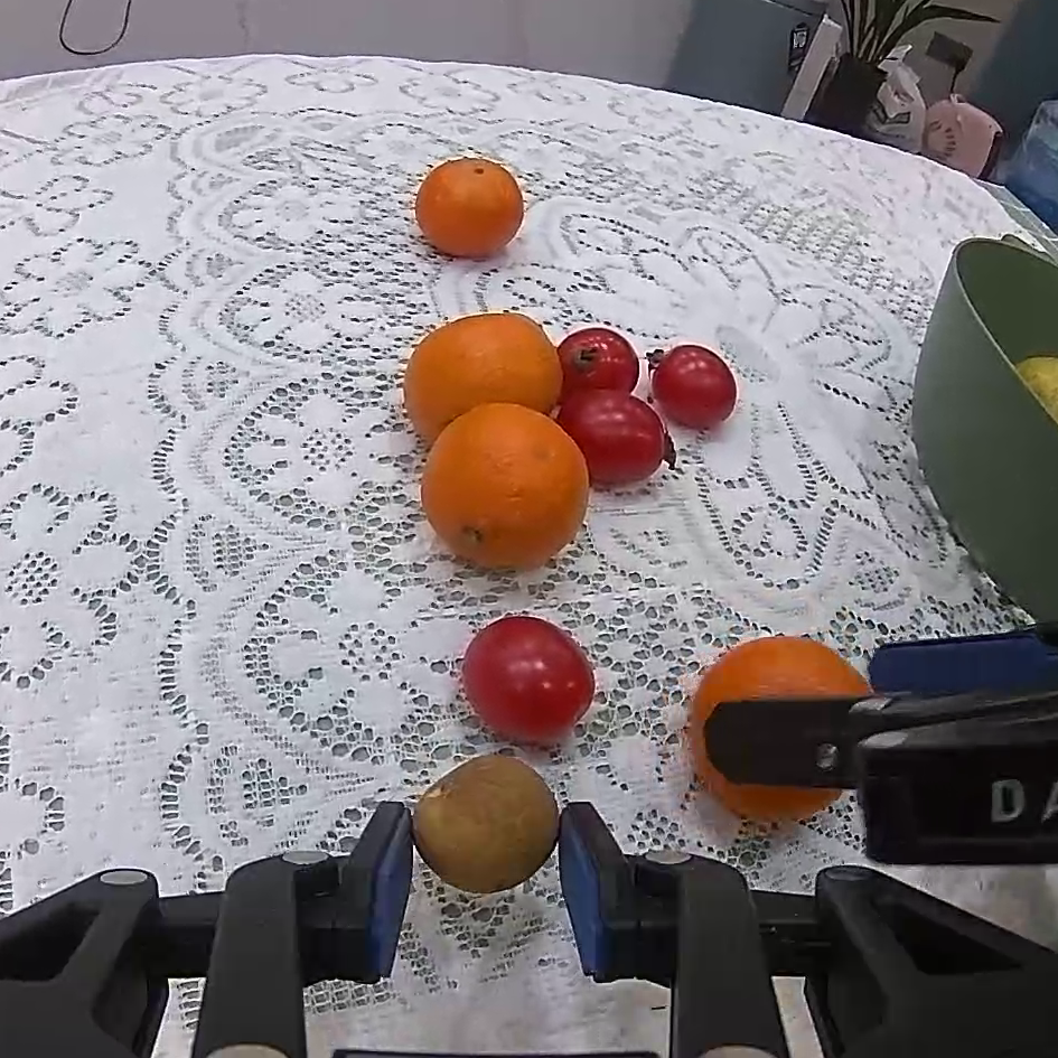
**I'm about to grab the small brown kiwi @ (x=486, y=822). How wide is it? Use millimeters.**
26 mm.

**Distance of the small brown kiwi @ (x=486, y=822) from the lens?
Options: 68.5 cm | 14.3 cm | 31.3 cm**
14.3 cm

